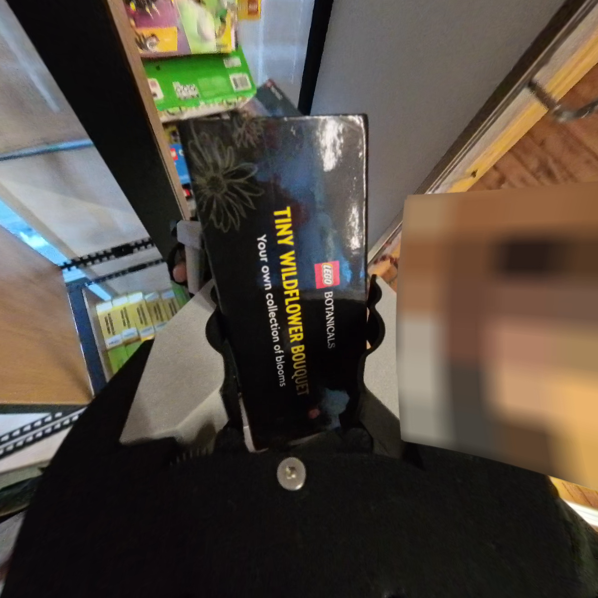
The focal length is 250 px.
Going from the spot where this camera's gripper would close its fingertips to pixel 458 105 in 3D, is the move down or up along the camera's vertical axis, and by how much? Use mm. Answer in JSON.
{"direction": "up", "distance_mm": 381}

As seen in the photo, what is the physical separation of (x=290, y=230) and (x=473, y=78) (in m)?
0.639

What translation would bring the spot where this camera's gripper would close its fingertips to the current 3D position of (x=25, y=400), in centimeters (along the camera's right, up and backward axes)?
(-69.0, -27.0, -48.1)

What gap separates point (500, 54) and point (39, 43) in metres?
0.622

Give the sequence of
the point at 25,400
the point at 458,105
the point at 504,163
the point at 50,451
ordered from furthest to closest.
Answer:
1. the point at 504,163
2. the point at 50,451
3. the point at 25,400
4. the point at 458,105

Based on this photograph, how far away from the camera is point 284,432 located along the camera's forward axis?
0.120 m

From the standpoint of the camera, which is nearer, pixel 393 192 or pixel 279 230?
pixel 279 230

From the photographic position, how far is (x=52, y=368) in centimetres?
76.6

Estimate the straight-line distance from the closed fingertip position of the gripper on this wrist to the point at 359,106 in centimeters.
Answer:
83.7

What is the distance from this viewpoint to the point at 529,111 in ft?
4.874

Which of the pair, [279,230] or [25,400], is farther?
[25,400]

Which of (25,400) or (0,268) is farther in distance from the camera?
(0,268)

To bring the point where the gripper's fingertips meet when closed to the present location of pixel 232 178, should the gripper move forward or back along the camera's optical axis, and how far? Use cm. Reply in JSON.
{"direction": "back", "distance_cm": 7.4}

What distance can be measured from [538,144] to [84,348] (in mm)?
2839

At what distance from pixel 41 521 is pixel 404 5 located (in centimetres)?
87.5

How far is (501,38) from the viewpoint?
41.4 cm

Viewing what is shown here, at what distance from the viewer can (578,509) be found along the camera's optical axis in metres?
1.706

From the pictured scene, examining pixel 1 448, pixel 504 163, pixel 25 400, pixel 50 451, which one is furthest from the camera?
pixel 504 163

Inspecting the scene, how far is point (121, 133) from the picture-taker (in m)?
0.233

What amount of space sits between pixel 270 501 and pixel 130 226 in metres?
1.391

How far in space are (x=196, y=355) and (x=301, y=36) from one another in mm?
1070

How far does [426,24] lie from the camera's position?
0.509 m

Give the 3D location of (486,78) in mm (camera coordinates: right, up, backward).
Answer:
(339, 399, -453)

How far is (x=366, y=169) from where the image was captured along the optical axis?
0.086 metres

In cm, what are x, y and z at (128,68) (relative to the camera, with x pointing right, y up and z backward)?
(-13.5, 18.2, -19.8)

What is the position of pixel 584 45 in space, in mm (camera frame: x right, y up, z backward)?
(1359, 1204, -1194)

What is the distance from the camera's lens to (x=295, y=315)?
0.327 ft
